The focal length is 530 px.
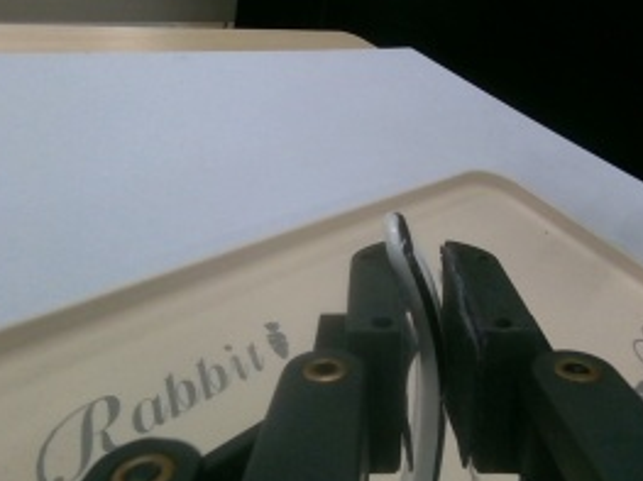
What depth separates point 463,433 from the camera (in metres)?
0.081

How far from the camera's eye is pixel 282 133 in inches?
14.88

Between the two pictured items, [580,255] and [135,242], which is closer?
[135,242]

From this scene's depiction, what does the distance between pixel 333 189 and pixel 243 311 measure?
0.418 feet

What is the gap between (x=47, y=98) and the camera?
1.087 ft

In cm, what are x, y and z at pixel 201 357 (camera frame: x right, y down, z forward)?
(-4.6, 4.6, 20.9)

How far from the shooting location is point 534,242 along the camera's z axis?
1.152ft

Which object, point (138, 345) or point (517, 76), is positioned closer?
point (138, 345)

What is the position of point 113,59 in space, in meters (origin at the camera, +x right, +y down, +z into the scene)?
(-0.147, -0.129, 0.396)

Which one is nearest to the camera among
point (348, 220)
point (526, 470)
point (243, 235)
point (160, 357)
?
point (526, 470)

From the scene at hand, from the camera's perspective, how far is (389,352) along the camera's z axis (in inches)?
3.05

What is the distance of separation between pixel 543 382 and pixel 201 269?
0.190m

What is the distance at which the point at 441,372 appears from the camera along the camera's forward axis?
9.1cm

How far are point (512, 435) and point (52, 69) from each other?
1.233 ft

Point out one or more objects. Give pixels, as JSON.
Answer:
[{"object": "thin handle", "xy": [404, 238]}]

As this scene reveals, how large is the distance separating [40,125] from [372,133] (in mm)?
226

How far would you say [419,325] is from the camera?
0.092 m

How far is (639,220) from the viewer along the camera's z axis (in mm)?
432
